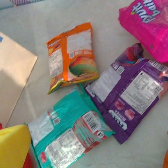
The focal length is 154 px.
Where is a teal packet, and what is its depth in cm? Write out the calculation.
Pixel: (64, 130)
Edges: (34, 154), (96, 108)
Size in pixels = sqrt((96 - 34)^2 + (154 - 108)^2) = 77 px
True size ≈ 14.0 cm
Depth = focal length * true size / size in pixels = 154 * 14.0 / 77 = 28.0 cm
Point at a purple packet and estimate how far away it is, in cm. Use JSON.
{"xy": [131, 91], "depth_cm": 26.7}
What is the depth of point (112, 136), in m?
0.282
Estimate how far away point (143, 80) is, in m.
0.265
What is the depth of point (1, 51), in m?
0.344
